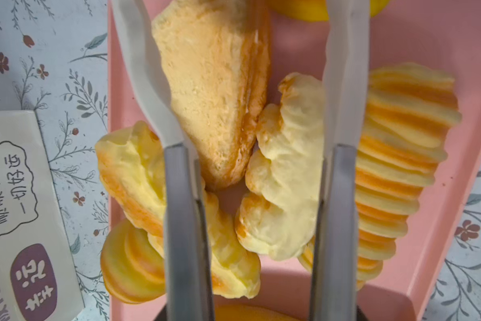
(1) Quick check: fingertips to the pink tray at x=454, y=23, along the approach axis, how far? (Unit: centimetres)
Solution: 11.5 centimetres
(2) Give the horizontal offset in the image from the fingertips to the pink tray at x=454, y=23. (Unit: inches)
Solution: right by 4.7 inches
